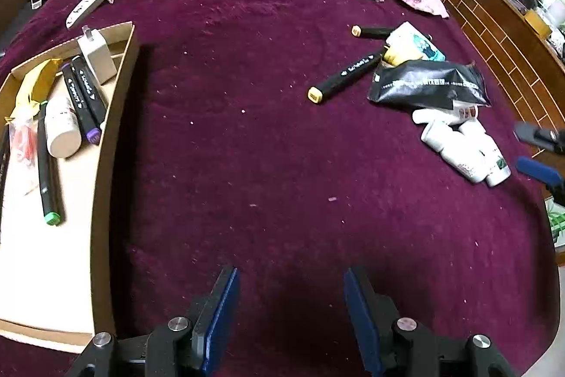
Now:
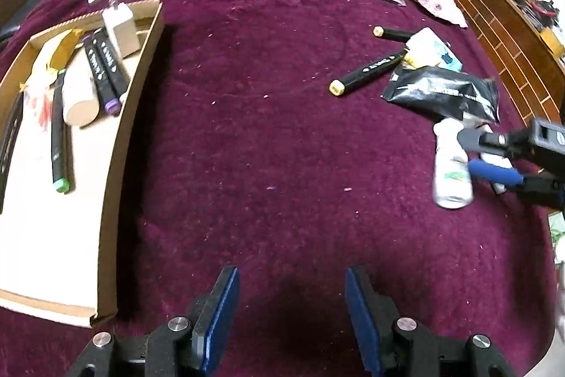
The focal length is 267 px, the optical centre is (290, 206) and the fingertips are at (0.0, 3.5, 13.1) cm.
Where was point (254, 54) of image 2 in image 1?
[231, 68]
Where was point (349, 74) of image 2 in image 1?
[327, 79]
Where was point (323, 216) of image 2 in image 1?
[309, 229]
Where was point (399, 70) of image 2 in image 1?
[379, 70]
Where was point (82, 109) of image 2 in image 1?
[64, 140]
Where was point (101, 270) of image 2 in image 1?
[95, 296]
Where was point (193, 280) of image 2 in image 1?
[184, 302]
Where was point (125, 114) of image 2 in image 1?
[105, 142]
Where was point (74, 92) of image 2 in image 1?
[56, 124]
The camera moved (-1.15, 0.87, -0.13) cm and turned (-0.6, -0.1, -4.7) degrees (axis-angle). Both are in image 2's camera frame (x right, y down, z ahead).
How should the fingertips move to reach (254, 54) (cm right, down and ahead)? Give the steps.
Same point in image 1: (231, 68)
Lens distortion: too large to triangulate
Depth by eye ≈ 23.7 cm
Right of the camera ≈ -3.6 cm
Down from the camera ≈ -15.3 cm
From the fingertips = (right, down, depth) - fingertips = (-3.6, -15.3, 23.7) - (0.0, 3.5, 13.1) = (-3.6, -18.8, 10.6) cm
Between the fingers? no
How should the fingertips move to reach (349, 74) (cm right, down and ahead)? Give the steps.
Same point in image 1: (327, 79)
Lens distortion: too large to triangulate
Depth by eye ≈ 23.4 cm
Right of the camera ≈ 5.8 cm
Down from the camera ≈ -12.9 cm
From the fingertips = (right, down, depth) - fingertips = (5.8, -12.9, 23.4) - (0.0, 3.5, 13.1) = (5.8, -16.4, 10.3) cm
Between the fingers? no
